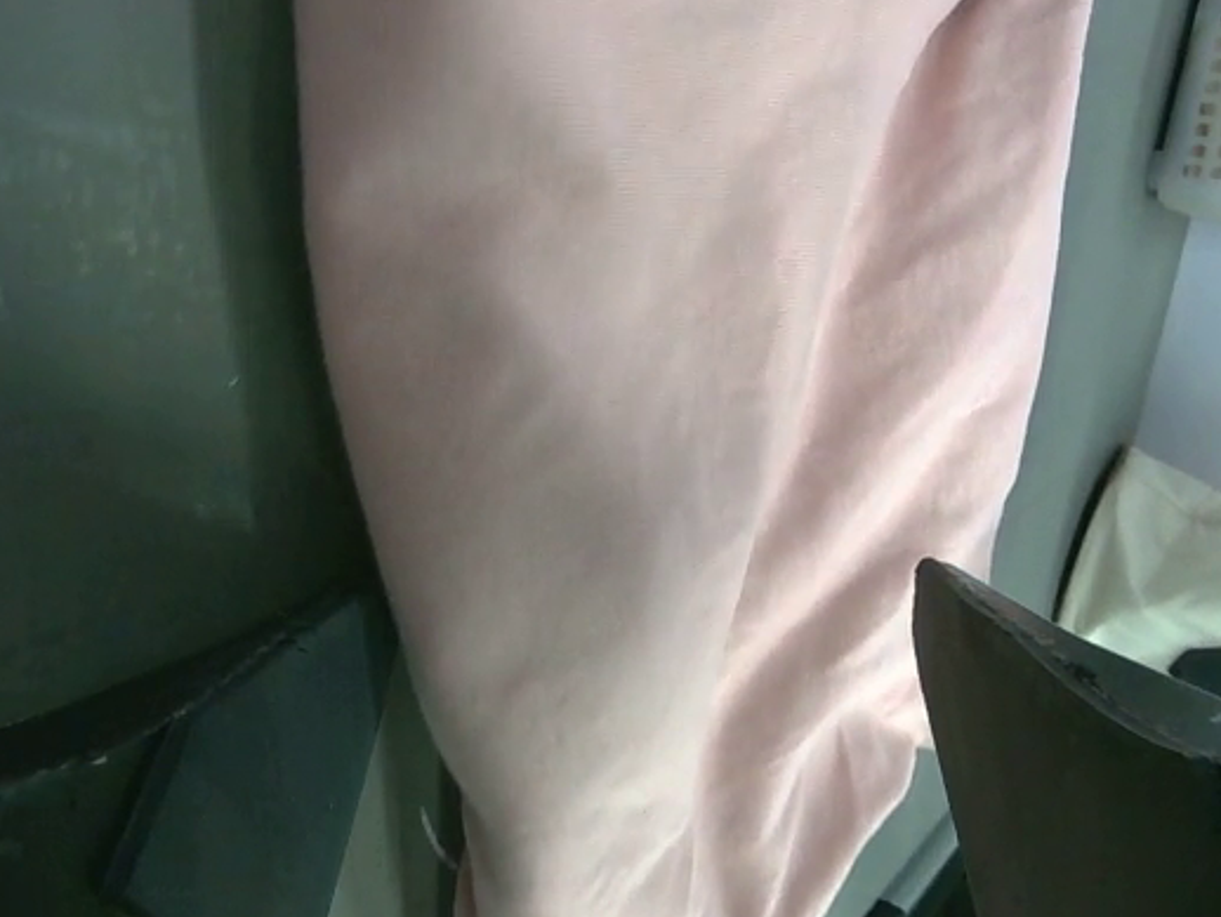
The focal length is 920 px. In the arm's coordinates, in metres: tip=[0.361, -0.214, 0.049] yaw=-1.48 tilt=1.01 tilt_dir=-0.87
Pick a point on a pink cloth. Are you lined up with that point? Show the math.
Pink cloth: at (687, 185)
Spot straight below the gripper: (644, 586)
Gap right in the image ≈ 0.016 m
Gap up in the image ≈ 0.061 m
Image right, in the arm's axes = (cos(yaw), sin(yaw)) = (cos(-1.48), sin(-1.48)) = (0.091, -0.996)
Image up, in the arm's axes = (-sin(yaw), cos(yaw)) = (0.996, 0.091)
Move = gap right × image right + gap up × image up = 0.016 × (0.091, -0.996) + 0.061 × (0.996, 0.091) = (0.062, -0.010) m
Target = tip + move = (0.361, -0.214) + (0.062, -0.010) = (0.423, -0.224) m
Distance to move = √(0.062² + (-0.010)²) = 0.063 m
Lined up (within 0.02 m)? 0.063 ≥ 0.02, so no
